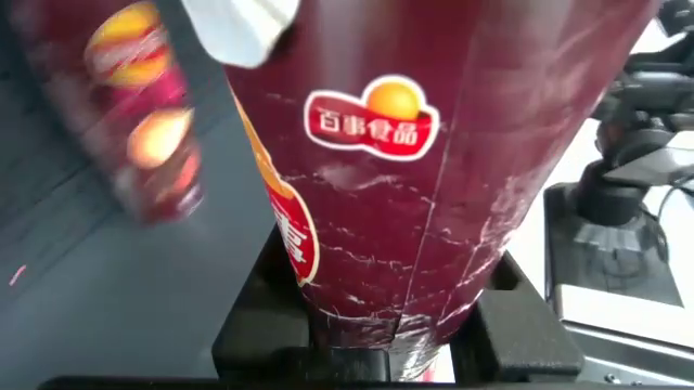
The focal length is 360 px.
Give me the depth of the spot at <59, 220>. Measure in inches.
The spot at <59, 220> has a depth from the camera of 11.0 in.
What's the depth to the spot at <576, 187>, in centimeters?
The distance between the lens and the spot at <576, 187> is 53.7 cm.
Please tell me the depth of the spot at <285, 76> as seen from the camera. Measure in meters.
In this image, the depth of the spot at <285, 76> is roughly 0.038 m.
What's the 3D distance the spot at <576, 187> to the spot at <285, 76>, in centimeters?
The actual distance between the spot at <576, 187> and the spot at <285, 76> is close to 61.3 cm.
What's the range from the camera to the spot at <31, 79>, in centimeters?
In this image, the depth of the spot at <31, 79> is roughly 23.3 cm.
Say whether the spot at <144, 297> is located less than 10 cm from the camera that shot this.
No
